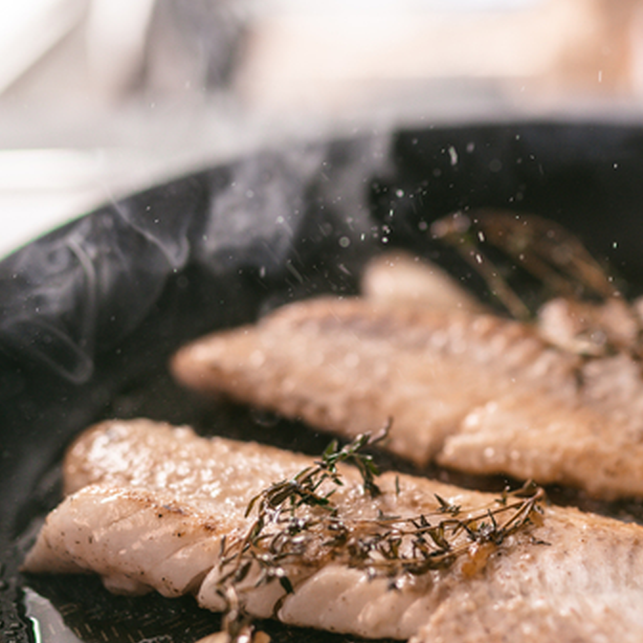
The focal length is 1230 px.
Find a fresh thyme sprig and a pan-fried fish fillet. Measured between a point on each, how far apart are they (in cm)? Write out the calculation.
Fresh thyme sprig: pixel (360, 538), depth ≈ 31.1 cm
Pan-fried fish fillet: pixel (456, 617), depth ≈ 29.3 cm
Difference across the image ≈ 2.9 cm
Depth difference = 31.1 − 29.3 = 1.8 cm
Straight-line distance = √(difference across the image² + depth difference²) = √(2.9² + 1.8²) = 3.4 cm
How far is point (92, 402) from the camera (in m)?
0.40
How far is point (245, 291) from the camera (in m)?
0.45
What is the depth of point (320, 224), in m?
0.45
